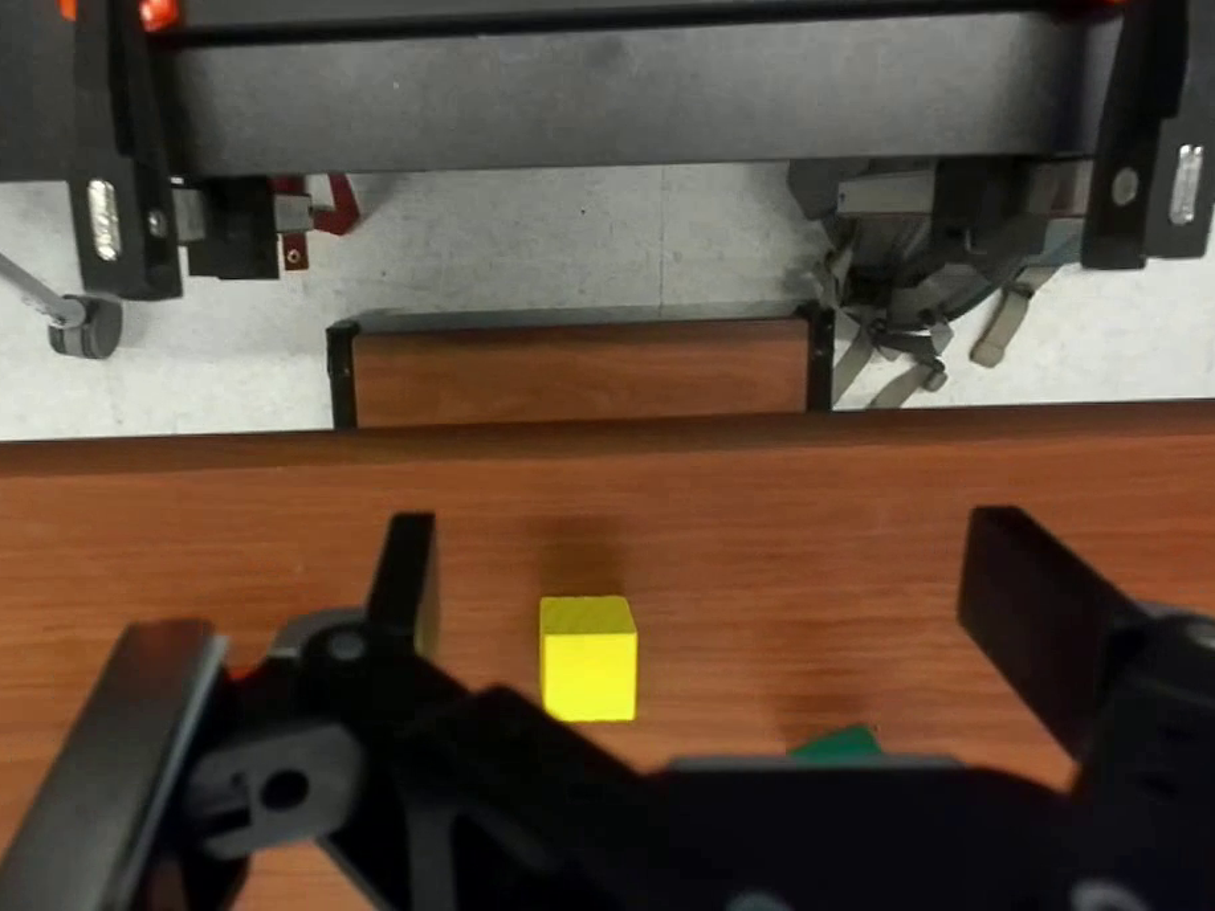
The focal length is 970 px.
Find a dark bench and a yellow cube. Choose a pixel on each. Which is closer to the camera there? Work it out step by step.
Dark bench: pixel (622, 97), depth ≈ 27.6 cm
Yellow cube: pixel (590, 660), depth ≈ 30.4 cm
Comparison: 27.6 < 30.4
Closer: dark bench
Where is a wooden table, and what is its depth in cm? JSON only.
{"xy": [781, 540], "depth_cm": 32.8}
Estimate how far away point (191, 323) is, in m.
1.113
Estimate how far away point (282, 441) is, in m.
0.327
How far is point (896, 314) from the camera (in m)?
0.996
